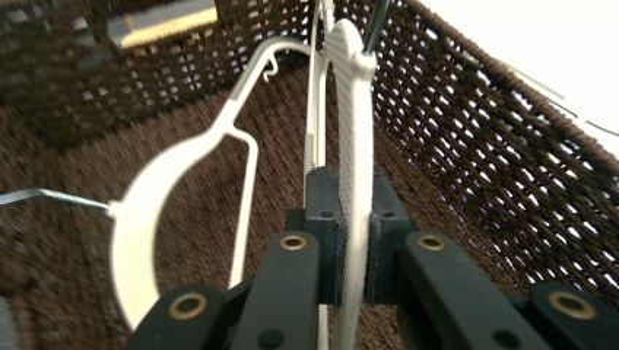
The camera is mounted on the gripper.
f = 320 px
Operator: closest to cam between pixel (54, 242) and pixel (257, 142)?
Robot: Pixel (54, 242).
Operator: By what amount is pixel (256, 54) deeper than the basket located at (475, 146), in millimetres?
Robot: 76 mm.
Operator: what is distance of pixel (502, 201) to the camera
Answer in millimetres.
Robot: 210 mm.
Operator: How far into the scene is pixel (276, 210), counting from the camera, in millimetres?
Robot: 250 mm.
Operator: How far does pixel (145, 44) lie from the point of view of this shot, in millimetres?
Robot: 241 mm.
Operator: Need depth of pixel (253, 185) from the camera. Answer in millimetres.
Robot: 259 mm.
